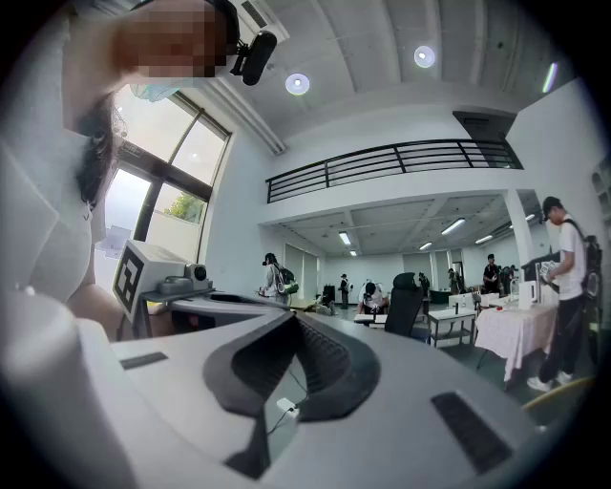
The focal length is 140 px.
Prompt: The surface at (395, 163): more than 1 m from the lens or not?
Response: Yes

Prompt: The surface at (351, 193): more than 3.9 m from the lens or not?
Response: No

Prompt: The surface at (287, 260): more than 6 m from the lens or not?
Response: No

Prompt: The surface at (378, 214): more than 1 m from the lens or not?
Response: Yes

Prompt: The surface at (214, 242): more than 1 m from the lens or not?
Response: Yes

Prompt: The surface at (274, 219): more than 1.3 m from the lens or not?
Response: Yes

